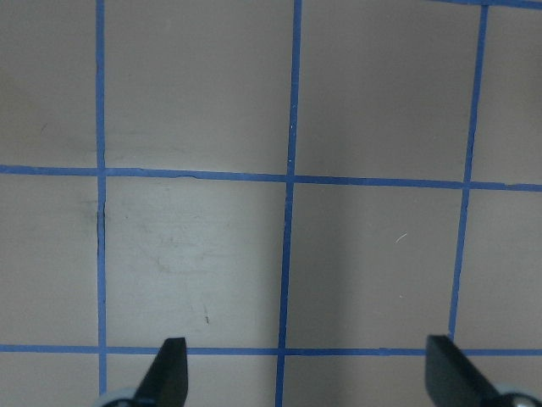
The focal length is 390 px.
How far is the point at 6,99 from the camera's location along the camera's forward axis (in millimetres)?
480

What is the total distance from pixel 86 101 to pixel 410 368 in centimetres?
56.6

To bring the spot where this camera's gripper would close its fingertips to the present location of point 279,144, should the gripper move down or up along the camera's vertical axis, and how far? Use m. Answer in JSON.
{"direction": "up", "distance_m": 0.134}

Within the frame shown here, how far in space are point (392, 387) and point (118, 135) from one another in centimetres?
51.2

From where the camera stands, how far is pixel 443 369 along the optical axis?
131mm

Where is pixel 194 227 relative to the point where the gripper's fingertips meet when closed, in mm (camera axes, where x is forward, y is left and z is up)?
(355, 117, 26)

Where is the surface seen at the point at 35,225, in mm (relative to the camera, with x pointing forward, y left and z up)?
(500, 307, -28)

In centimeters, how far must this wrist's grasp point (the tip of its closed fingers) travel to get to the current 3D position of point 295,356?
41.6

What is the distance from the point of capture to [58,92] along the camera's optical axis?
0.48m

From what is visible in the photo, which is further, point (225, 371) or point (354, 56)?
point (225, 371)

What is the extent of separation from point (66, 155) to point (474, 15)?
55.4 centimetres

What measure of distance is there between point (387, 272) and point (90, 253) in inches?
15.67

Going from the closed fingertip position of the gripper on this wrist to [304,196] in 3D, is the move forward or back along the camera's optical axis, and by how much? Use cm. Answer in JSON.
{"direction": "forward", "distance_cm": 36.0}

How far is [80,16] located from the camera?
0.47 m

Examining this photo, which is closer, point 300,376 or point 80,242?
point 80,242

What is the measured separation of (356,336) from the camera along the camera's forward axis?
0.55 m

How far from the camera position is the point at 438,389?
13.5 cm

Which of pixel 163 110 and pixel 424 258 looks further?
pixel 424 258

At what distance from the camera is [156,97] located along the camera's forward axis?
49.2 centimetres

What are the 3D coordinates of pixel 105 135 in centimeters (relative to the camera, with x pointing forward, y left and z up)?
(49.3, 21.3, 8.5)

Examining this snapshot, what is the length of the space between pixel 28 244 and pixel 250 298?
295mm

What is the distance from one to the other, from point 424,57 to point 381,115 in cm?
9.3

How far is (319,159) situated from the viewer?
0.52 meters

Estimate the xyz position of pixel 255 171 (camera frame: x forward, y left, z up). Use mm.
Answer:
(512, 25, 41)

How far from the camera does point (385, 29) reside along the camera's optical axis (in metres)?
0.50
